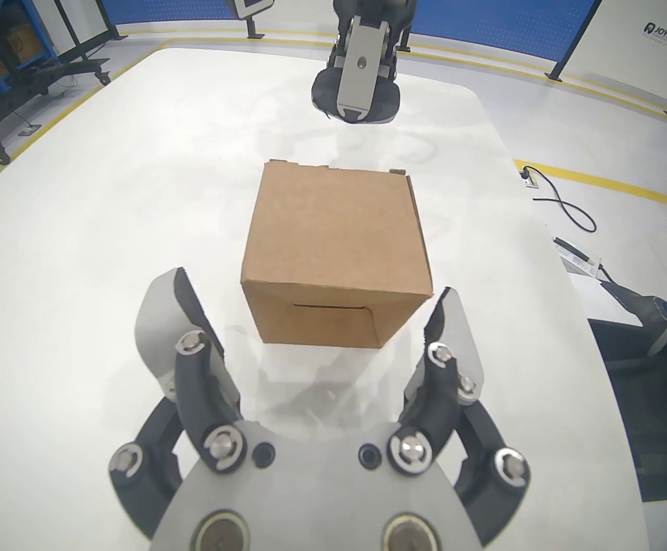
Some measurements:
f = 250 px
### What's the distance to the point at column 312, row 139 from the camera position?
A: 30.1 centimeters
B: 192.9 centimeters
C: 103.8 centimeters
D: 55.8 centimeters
A

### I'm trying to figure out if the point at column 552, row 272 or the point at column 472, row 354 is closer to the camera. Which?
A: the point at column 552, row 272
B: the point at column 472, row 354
B

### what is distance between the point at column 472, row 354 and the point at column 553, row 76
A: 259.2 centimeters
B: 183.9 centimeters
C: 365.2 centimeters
C

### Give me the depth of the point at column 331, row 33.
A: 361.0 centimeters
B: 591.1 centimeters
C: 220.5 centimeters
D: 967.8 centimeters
C

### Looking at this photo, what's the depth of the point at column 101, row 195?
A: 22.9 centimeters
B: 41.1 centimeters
A

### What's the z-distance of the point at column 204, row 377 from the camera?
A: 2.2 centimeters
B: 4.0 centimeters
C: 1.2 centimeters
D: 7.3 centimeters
D

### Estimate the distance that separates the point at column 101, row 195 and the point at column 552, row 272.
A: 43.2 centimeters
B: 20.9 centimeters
A

